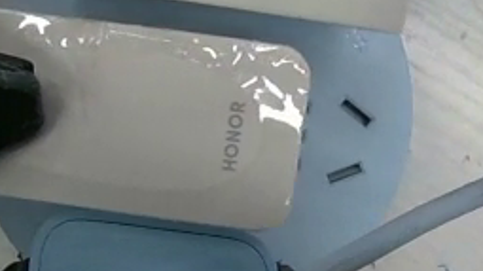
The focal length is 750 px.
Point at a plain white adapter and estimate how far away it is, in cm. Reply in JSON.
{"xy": [169, 124], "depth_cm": 11.3}
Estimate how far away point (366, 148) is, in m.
0.193
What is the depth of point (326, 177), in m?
0.194
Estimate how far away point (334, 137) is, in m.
0.192
